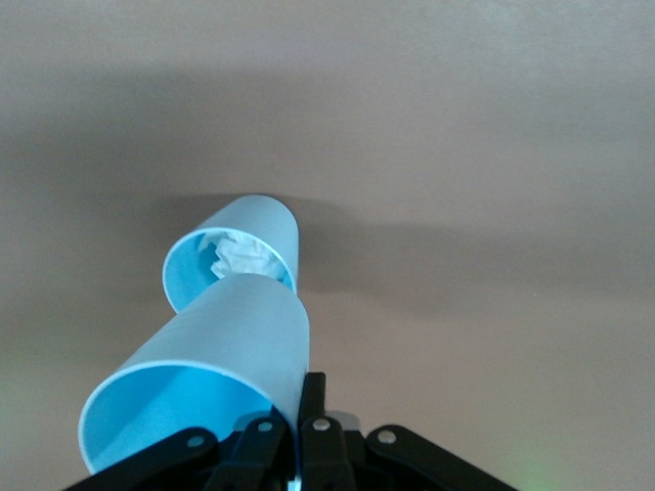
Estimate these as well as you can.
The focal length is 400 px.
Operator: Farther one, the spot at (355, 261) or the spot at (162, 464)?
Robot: the spot at (355, 261)
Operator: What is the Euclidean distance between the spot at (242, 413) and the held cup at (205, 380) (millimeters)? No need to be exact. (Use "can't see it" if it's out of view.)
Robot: approx. 24 millimeters
